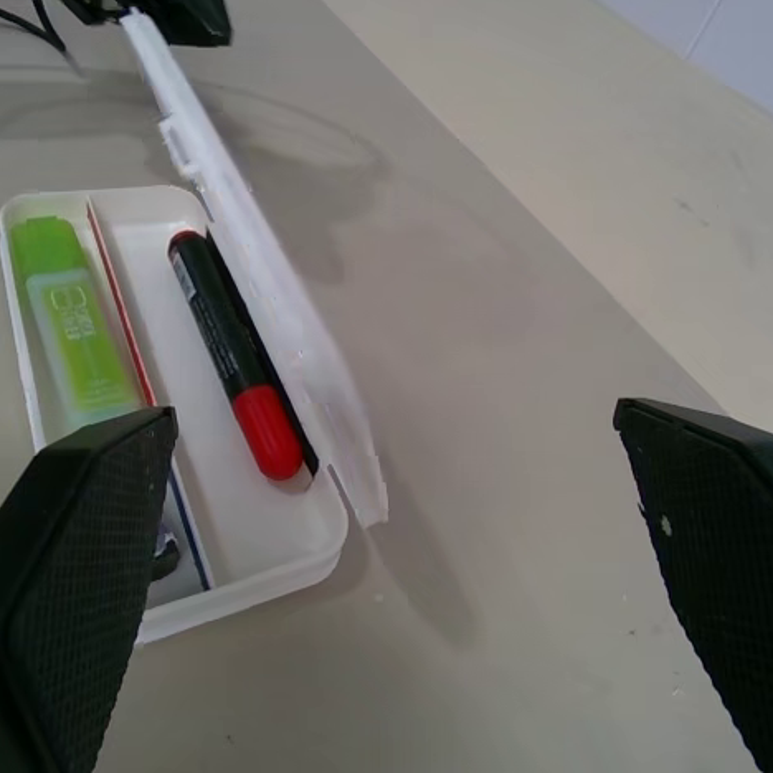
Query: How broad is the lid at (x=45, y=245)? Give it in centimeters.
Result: 2.6
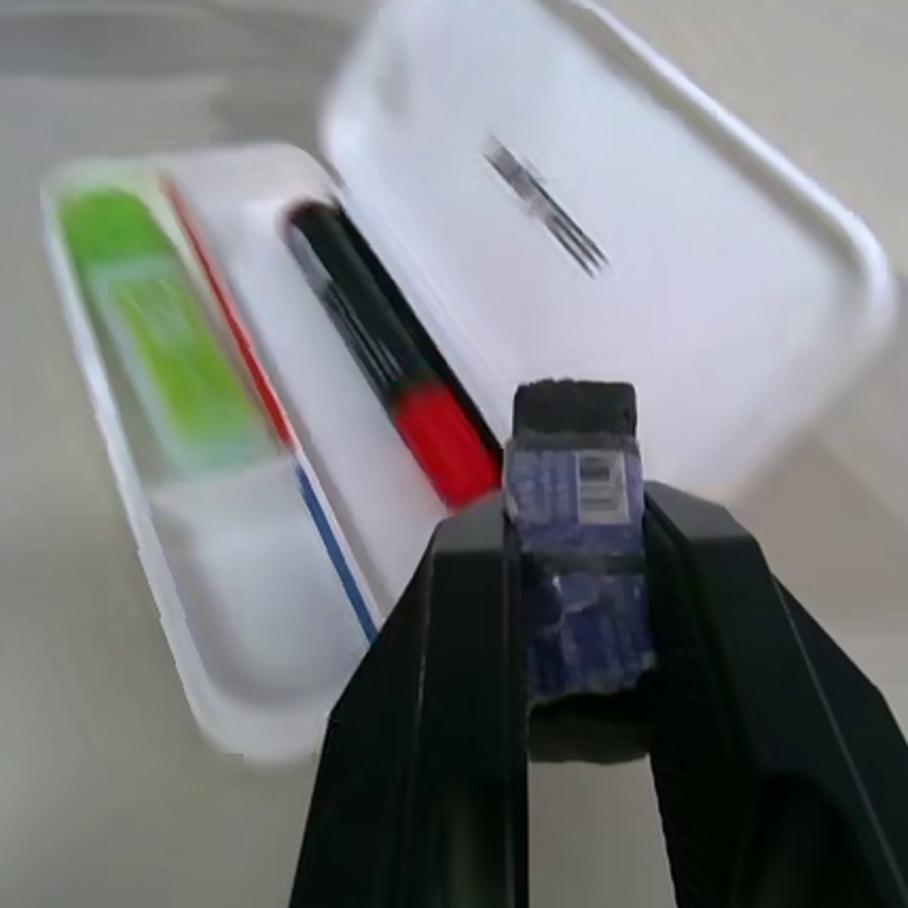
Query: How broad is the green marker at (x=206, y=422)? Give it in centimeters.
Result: 2.5
